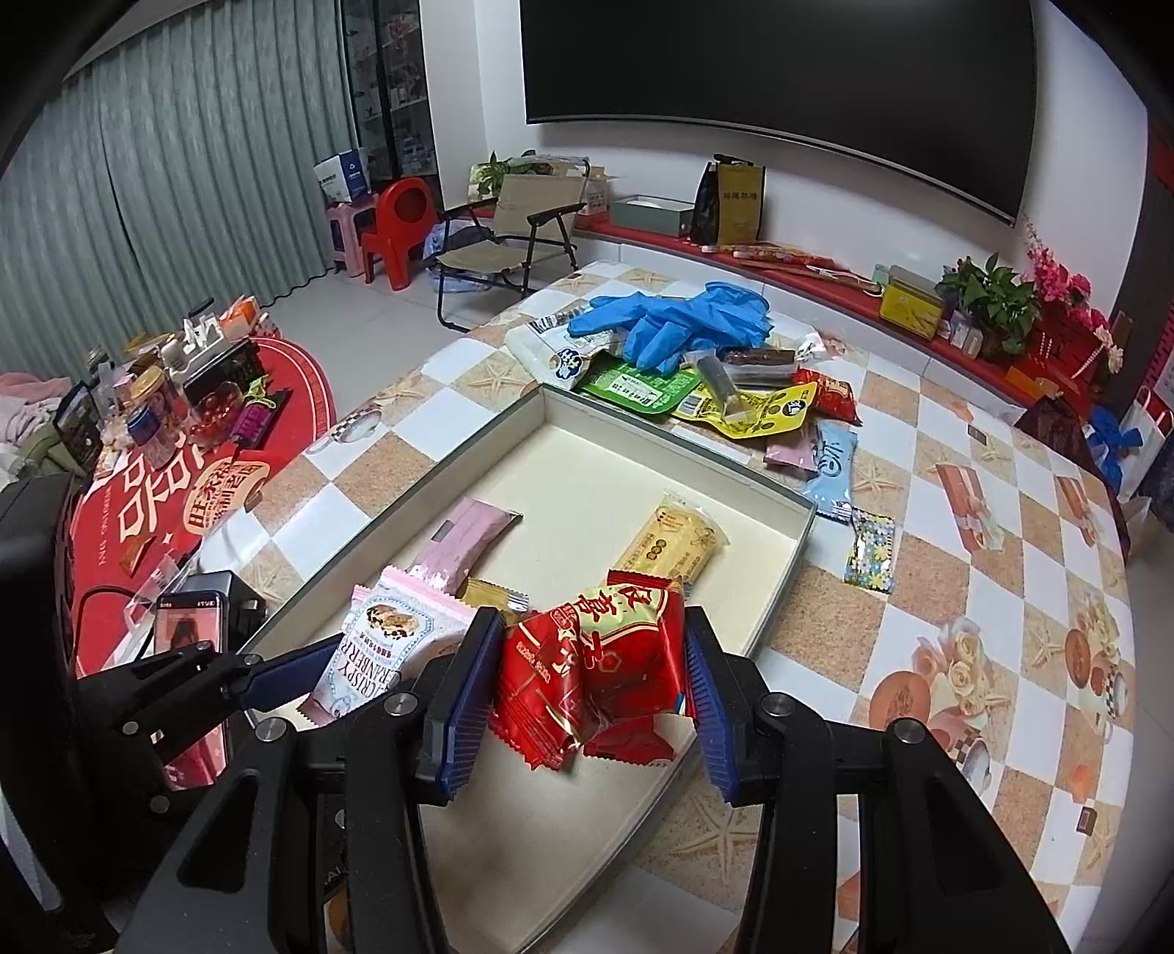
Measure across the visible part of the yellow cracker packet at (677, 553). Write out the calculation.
Actual span: about 4.0 cm
Endpoints: (642, 527), (701, 570)
Span in pixels = sqrt((701 - 642)^2 + (570 - 527)^2) = 73 px
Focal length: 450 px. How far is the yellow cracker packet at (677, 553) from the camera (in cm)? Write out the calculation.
Depth = focal length * actual span / span in pixels = 450 * 4.0 / 73 = 24.7 cm
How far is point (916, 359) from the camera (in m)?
0.945
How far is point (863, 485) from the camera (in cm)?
28.7
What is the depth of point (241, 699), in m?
0.113
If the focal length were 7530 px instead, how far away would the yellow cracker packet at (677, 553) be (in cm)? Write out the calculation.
Depth = focal length * actual span / span in pixels = 7530 * 4.0 / 73 = 412.6 cm
